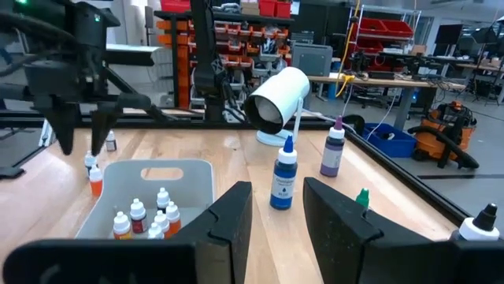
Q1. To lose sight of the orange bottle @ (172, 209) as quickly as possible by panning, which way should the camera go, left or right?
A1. right

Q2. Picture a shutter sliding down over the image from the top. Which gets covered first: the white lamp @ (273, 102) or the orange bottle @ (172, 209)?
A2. the white lamp

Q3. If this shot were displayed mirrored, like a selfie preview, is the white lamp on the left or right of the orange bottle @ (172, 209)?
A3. left

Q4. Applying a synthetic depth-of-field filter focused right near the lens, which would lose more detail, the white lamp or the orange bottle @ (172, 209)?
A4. the white lamp

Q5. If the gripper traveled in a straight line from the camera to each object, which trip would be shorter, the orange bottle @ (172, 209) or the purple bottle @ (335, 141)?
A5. the orange bottle

